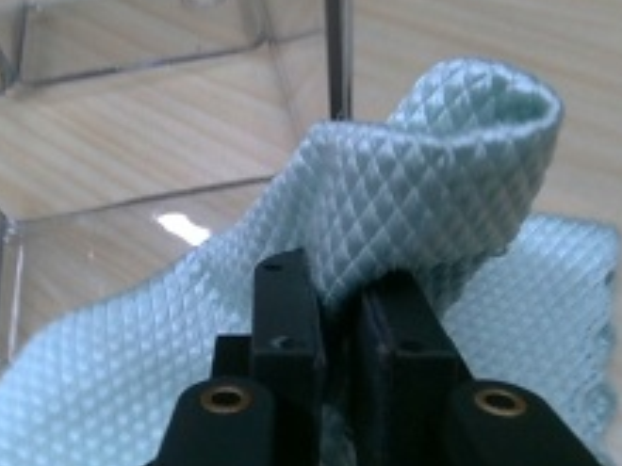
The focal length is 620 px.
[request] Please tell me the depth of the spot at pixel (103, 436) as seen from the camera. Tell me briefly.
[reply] Roughly 9.4 centimeters.
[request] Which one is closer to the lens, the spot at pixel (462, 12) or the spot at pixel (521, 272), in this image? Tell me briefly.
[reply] The spot at pixel (521, 272) is nearer.
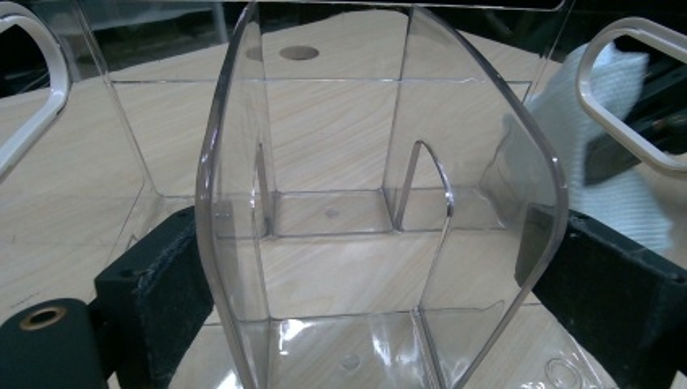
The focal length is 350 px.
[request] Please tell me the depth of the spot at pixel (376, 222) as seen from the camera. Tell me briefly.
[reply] Roughly 23.6 centimeters.
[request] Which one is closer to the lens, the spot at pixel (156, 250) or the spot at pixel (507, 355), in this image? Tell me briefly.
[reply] The spot at pixel (156, 250) is nearer.
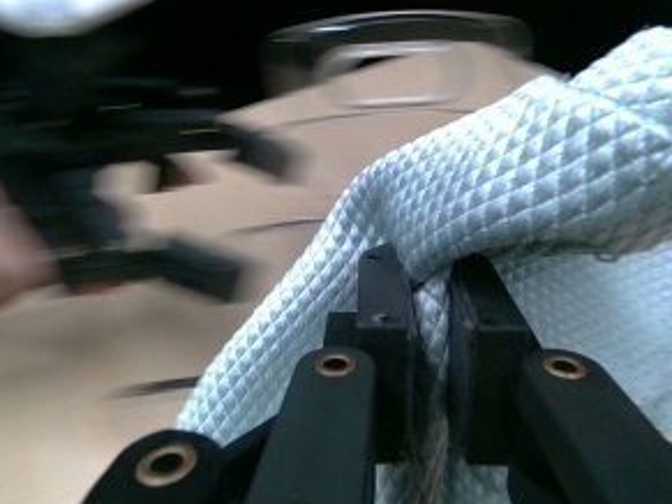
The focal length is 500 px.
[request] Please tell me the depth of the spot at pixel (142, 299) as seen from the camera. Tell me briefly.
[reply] Roughly 35.0 centimeters.
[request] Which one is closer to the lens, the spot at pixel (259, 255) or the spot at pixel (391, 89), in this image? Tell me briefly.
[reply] The spot at pixel (259, 255) is nearer.
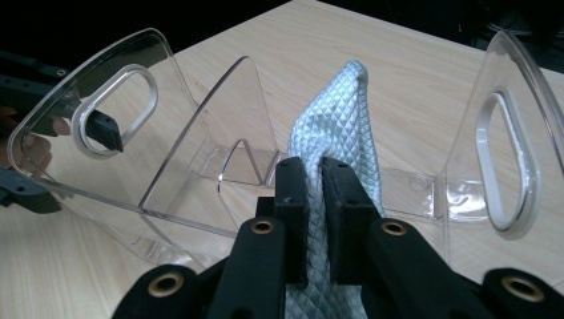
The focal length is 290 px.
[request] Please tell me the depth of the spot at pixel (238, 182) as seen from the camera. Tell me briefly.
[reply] Roughly 29.5 centimeters.
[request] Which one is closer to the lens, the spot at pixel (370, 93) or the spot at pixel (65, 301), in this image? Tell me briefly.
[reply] The spot at pixel (65, 301) is nearer.
